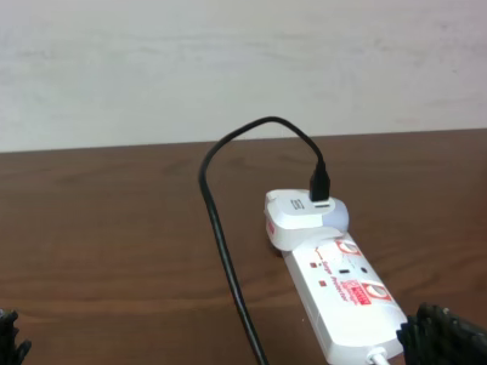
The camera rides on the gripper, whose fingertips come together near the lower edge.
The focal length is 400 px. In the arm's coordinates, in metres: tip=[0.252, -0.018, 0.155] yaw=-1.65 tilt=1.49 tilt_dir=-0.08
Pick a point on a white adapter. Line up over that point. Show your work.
White adapter: at (356, 314)
Where the gripper would land: below the picture
Gap right in the picture ≈ 0.103 m
Gap up in the picture ≈ 0.141 m
Picture right, in the arm's axes = (cos(yaw), sin(yaw)) = (cos(-1.65), sin(-1.65)) = (-0.079, -0.997)
Picture up, in the arm's axes = (-sin(yaw), cos(yaw)) = (0.997, -0.079)
Move = gap right × picture right + gap up × picture up = 0.103 × (-0.079, -0.997) + 0.141 × (0.997, -0.079) = (0.132, -0.114) m
Goal = tip + move = (0.252, -0.018) + (0.132, -0.114) = (0.384, -0.132) m
Length of the move = √(0.132² + (-0.114)²) = 0.174 m
Lined up to begin with (within 0.02 m)? 0.174 ≥ 0.02, so no
